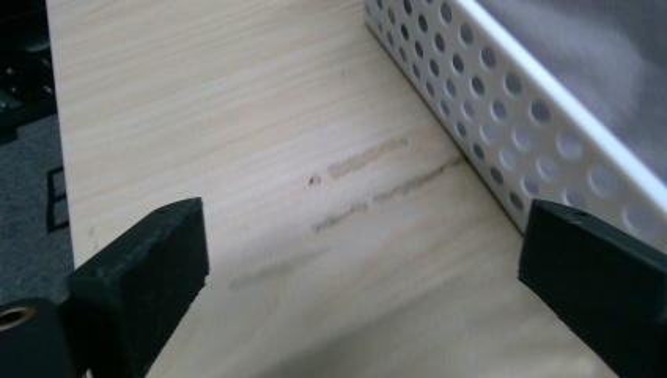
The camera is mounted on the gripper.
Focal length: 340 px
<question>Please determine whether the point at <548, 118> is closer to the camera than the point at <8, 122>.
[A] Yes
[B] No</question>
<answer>[A]</answer>
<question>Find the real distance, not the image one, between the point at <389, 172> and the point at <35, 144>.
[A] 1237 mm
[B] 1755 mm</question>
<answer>[A]</answer>
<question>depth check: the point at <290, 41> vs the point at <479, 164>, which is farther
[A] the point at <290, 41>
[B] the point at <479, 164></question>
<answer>[A]</answer>
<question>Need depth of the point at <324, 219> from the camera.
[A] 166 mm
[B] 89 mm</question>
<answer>[A]</answer>
